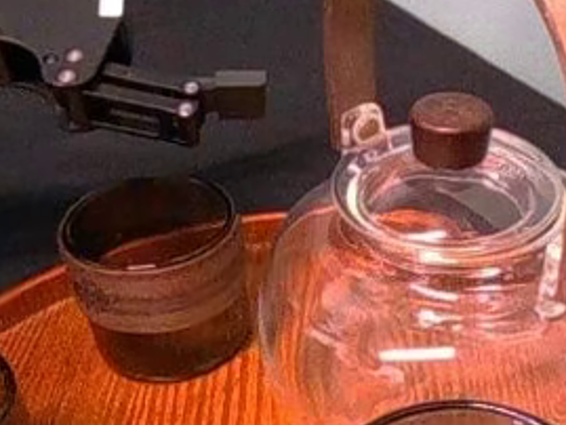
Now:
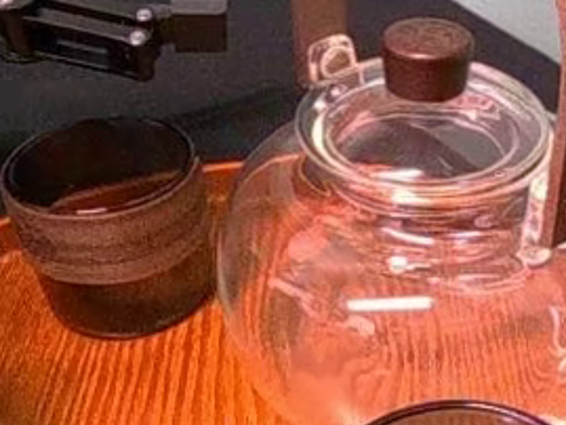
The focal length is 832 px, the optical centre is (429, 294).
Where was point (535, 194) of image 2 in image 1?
[551, 255]
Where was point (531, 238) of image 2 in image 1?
[547, 294]
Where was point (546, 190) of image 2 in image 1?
[560, 252]
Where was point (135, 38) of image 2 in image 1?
[183, 110]
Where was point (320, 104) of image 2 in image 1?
[353, 167]
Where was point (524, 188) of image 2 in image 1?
[541, 248]
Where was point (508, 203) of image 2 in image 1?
[526, 261]
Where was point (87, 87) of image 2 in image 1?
[127, 141]
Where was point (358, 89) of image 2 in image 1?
[387, 154]
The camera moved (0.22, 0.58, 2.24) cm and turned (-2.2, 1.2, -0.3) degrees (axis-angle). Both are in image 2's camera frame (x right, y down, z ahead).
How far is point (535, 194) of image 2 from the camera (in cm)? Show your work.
In image 1: (551, 255)
Lens distortion: small
Corrected for the turn = (551, 255) rotated by (2.2, -1.2, 0.3) degrees = (534, 224)
Shift in y = 224 − 194 = 30 px
Pixels from centre = 224 − 294 = -70 px
Depth = (focal length × move down − pixels from centre × move ahead) / shift = (832 × 0.58 − (-70) × 2.24) / 30 = (482.56 − (-156.8)) / 30 = 639.36 / 30 = 21.3 cm
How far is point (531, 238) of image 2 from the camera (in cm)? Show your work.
In image 1: (547, 294)
Lens distortion: small
Corrected for the turn = (547, 294) rotated by (2.2, -1.2, 0.3) degrees = (529, 263)
Shift in y = 263 − 238 = 25 px
Pixels from centre = 263 − 294 = -31 px
Depth = (focal length × move down − pixels from centre × move ahead) / shift = (832 × 0.58 − (-31) × 2.24) / 25 = (482.56 − (-69.44)) / 25 = 552 / 25 = 22.1 cm
